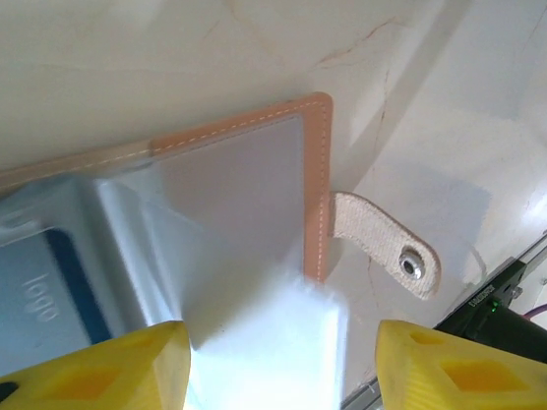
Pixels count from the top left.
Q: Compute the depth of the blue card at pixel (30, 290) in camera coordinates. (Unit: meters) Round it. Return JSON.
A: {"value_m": 0.08}
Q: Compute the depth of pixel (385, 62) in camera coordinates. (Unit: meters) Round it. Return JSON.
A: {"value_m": 0.14}
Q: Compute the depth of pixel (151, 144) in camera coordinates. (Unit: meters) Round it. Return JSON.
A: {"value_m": 0.09}
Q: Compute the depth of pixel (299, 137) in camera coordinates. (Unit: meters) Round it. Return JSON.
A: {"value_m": 0.12}
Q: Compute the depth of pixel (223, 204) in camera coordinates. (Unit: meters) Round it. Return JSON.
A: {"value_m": 0.11}
